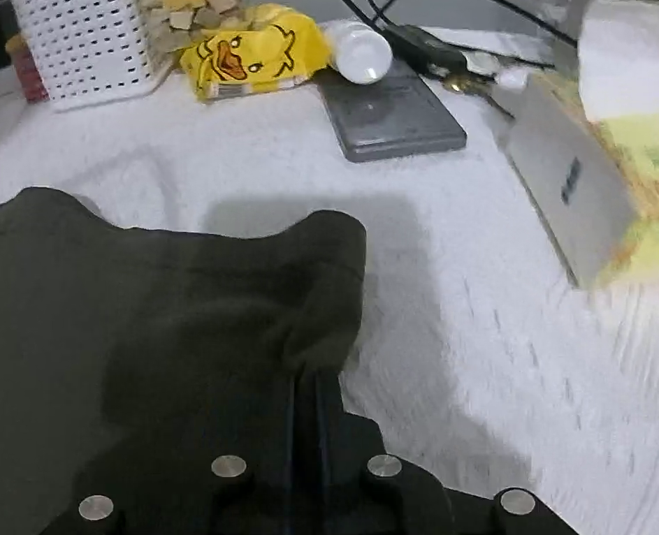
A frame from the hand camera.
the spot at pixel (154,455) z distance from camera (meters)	0.106
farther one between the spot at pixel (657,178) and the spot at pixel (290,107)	spot at pixel (290,107)
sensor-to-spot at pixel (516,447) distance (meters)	0.110
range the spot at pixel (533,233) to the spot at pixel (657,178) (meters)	0.062
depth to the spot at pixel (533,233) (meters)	0.163
